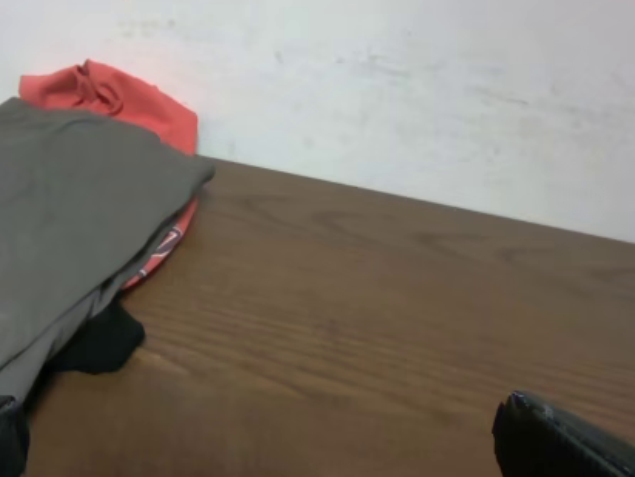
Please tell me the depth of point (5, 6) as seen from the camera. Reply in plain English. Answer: Its depth is about 524 mm.
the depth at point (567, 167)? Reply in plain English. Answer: Roughly 627 mm from the viewpoint.
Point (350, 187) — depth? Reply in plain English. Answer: Point (350, 187) sits about 630 mm away.
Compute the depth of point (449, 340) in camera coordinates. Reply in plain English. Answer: About 412 mm.
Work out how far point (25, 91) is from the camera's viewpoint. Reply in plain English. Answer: Somewhere near 532 mm.
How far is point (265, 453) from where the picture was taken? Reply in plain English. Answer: About 280 mm from the camera.
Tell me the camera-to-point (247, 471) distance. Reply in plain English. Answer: Maybe 268 mm.
